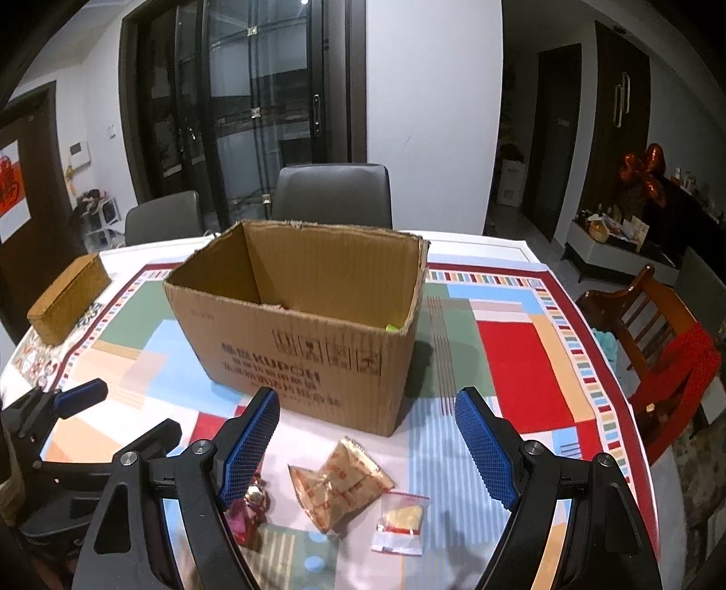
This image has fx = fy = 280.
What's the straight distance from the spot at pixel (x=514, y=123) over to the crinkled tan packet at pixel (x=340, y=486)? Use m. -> 3.851 m
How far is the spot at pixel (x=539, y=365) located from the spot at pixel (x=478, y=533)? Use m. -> 0.236 m
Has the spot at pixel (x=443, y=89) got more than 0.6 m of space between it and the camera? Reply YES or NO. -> YES
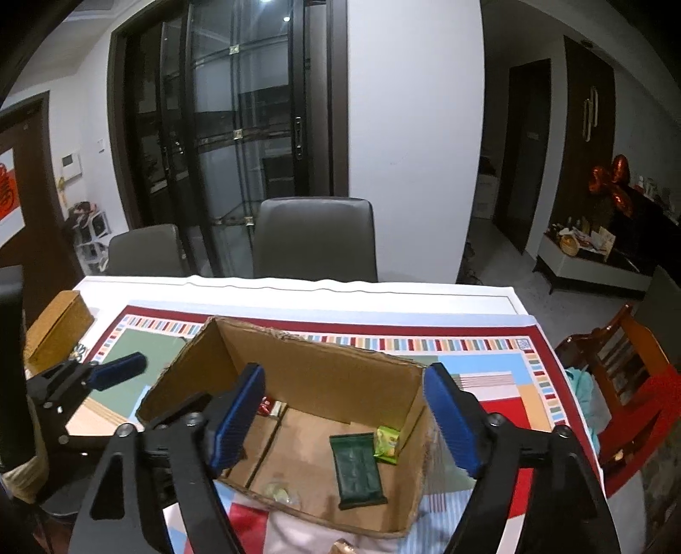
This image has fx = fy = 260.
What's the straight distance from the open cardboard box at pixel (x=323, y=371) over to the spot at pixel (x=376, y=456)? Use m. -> 0.122 m
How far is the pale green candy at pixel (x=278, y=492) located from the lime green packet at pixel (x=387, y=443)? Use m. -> 0.143 m
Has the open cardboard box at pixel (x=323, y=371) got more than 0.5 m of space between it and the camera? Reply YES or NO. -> NO
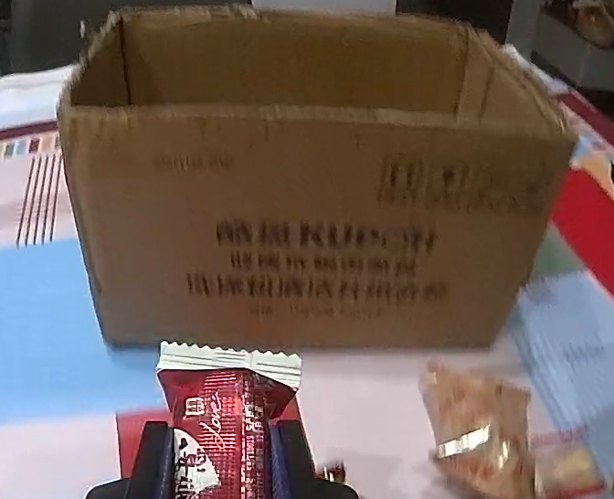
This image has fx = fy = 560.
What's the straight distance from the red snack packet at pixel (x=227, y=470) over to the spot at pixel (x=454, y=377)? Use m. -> 0.209 m
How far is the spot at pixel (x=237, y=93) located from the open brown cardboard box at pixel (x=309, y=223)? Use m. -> 0.147 m
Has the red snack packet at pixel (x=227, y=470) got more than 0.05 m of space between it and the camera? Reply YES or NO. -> YES
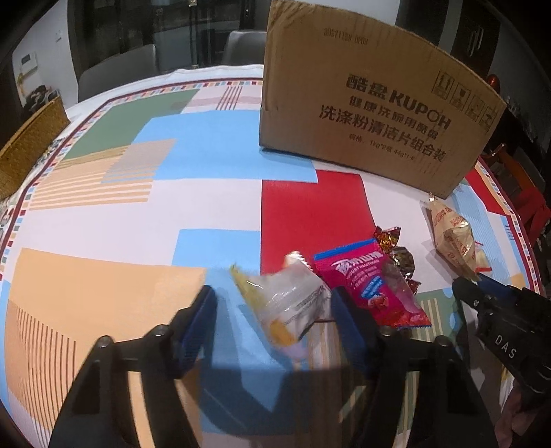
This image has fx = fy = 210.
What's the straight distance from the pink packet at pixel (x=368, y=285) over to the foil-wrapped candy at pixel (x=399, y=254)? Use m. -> 0.047 m
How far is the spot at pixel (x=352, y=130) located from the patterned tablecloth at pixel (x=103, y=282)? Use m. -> 0.241 m
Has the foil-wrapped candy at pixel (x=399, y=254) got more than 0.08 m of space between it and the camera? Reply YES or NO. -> YES
